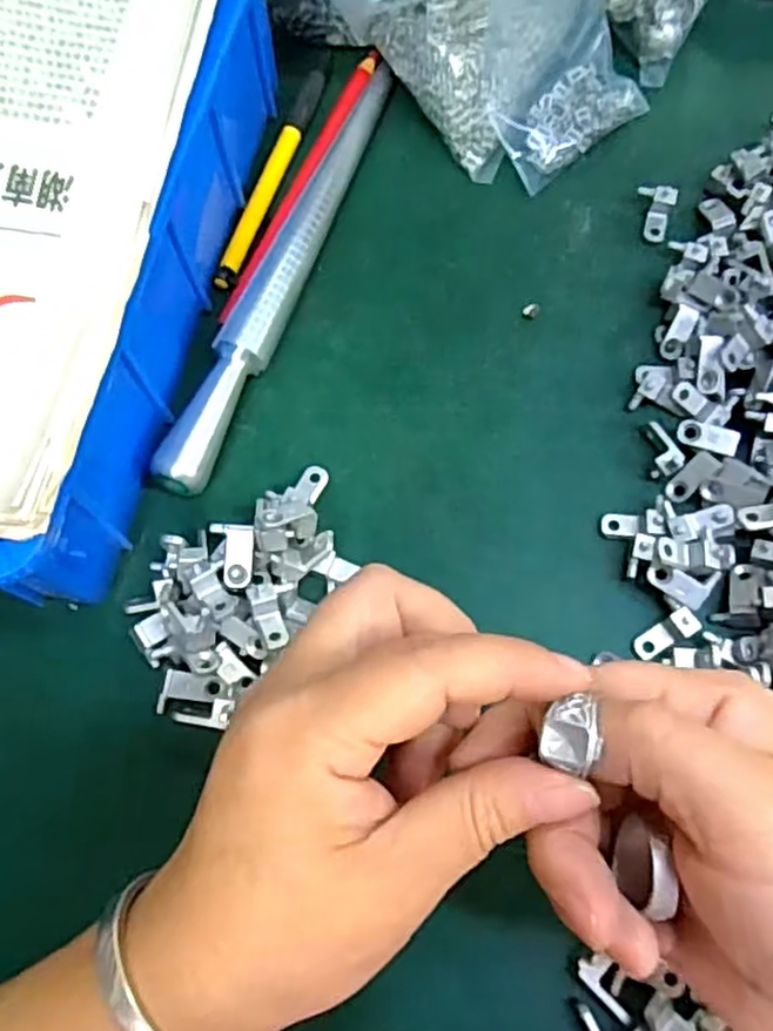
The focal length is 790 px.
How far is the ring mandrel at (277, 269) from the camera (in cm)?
34.1
